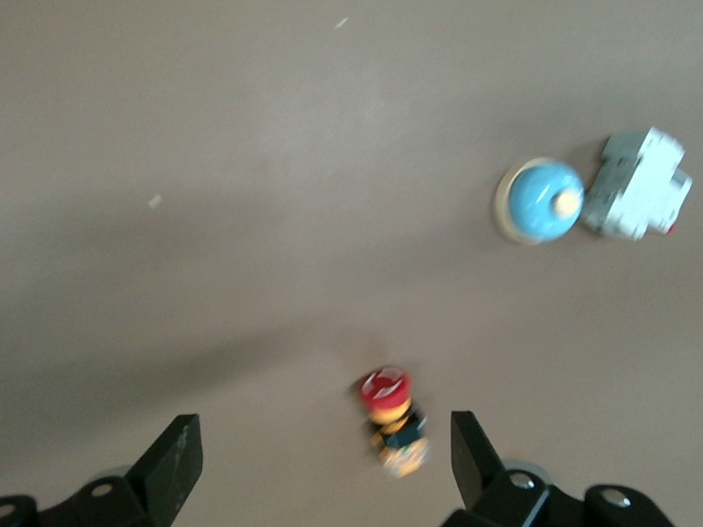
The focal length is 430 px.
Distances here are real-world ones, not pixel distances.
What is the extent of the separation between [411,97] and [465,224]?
104 millimetres

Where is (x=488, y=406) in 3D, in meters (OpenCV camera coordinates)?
(0.118, 0.125, 0.374)

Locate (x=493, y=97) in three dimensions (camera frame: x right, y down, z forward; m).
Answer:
(0.106, -0.128, 0.321)

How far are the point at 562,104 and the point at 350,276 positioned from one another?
220mm

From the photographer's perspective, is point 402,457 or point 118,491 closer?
point 118,491

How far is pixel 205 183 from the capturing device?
27.5 cm

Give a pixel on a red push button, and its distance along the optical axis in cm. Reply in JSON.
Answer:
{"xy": [389, 423], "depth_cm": 31.9}

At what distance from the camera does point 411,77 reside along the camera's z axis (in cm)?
30.0

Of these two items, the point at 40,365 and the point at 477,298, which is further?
the point at 477,298

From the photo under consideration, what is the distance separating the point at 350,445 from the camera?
0.341m

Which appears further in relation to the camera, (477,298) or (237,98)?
(477,298)

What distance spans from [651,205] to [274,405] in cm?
33.7

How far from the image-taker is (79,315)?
0.268m

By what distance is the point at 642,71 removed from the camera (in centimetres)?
35.3

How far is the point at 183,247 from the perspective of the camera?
278 millimetres

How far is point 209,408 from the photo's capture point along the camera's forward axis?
0.993 ft

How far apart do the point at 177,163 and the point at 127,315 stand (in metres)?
0.104

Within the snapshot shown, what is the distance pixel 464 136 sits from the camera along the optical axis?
320 mm

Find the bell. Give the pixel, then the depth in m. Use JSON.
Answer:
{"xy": [540, 202], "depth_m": 0.309}
